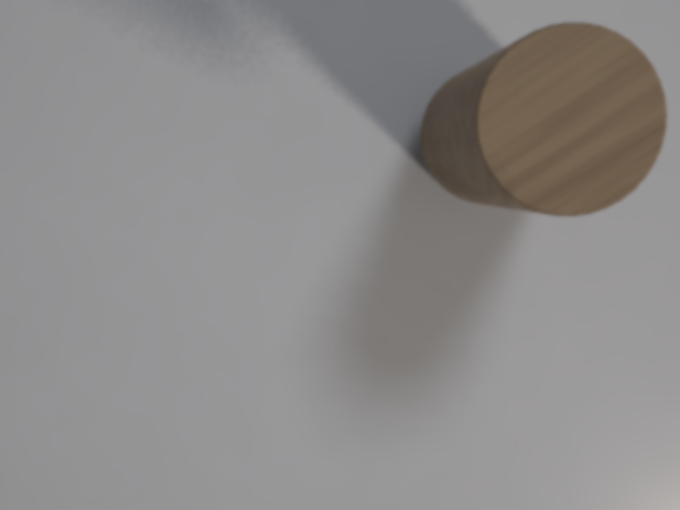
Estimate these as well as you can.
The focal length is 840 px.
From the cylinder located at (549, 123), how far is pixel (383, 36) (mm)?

65

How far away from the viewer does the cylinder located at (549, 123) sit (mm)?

143

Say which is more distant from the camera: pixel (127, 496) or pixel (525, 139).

pixel (127, 496)

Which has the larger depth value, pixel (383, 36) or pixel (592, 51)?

pixel (383, 36)

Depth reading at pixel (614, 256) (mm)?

204

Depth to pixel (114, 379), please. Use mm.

199

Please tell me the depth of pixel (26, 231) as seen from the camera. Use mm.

194

